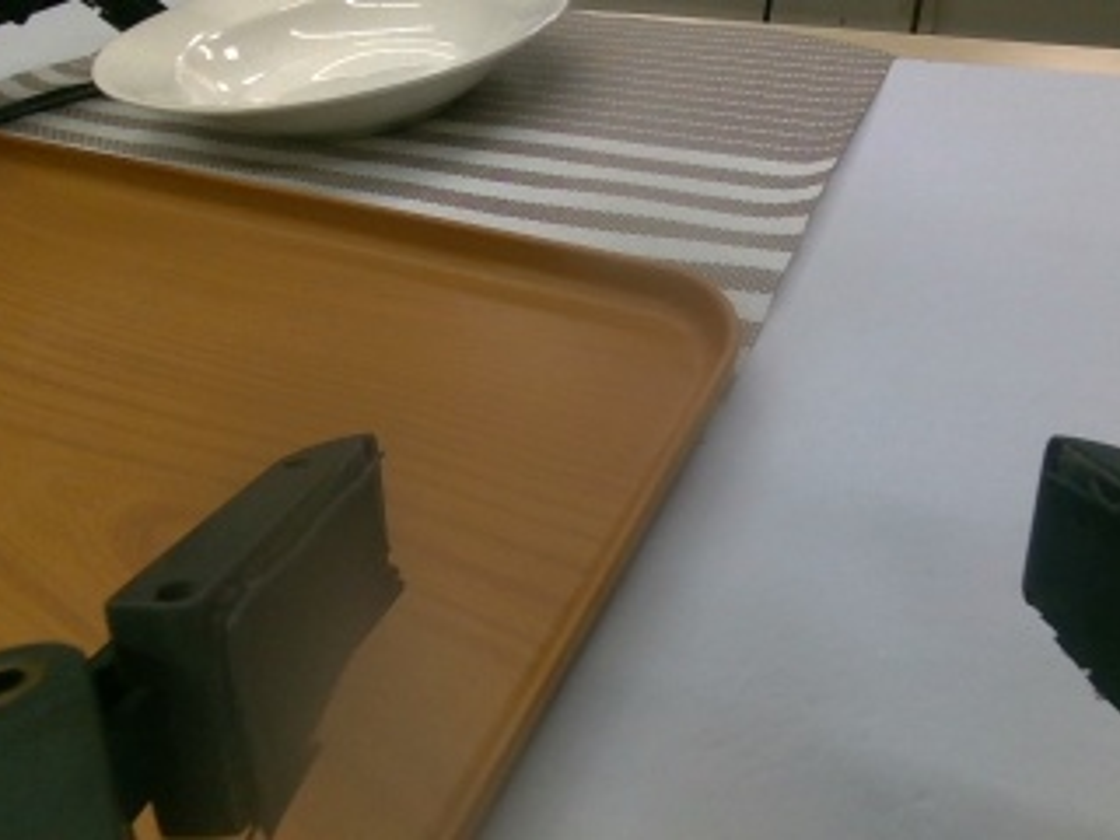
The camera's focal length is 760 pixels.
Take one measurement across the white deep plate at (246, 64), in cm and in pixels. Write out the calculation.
Actual size: about 16.9 cm
Edges: (96, 68), (488, 68)
Size in pixels = 488 - 96 = 392 px
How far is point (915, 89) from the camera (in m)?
0.331
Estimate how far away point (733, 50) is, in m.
0.371
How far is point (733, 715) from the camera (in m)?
0.140
